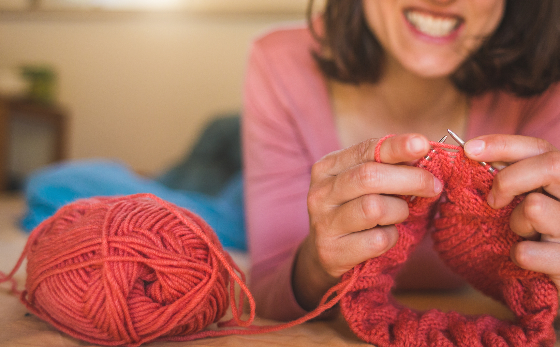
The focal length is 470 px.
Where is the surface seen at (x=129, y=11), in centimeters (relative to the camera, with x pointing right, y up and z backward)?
(-79, 85, -248)

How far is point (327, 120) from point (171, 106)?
1844 mm

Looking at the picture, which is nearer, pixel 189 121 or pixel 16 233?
pixel 16 233

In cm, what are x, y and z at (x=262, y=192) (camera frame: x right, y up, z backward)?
(-3, -3, -79)

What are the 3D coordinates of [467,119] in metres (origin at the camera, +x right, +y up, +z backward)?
(0.34, 0.10, -0.85)

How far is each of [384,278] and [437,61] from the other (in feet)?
1.21

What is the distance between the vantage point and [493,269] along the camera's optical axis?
1.74ft

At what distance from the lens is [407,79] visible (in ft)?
2.71

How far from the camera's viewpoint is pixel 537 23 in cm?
71

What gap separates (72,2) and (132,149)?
2.73 ft

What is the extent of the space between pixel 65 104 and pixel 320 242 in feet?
8.22

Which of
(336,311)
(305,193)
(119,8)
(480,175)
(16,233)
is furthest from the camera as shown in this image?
(119,8)

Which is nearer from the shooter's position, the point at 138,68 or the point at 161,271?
the point at 161,271

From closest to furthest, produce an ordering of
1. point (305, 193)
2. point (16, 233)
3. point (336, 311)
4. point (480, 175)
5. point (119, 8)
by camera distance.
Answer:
point (480, 175), point (336, 311), point (305, 193), point (16, 233), point (119, 8)

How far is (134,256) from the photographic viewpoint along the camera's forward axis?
1.48 ft

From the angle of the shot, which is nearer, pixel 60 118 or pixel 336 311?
pixel 336 311

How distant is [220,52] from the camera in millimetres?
2468

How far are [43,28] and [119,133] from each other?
70cm

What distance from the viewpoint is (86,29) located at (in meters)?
2.54

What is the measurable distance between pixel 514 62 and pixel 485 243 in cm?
39

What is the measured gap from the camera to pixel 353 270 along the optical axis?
489mm

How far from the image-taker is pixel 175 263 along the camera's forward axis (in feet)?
1.49

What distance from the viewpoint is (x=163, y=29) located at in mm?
2486
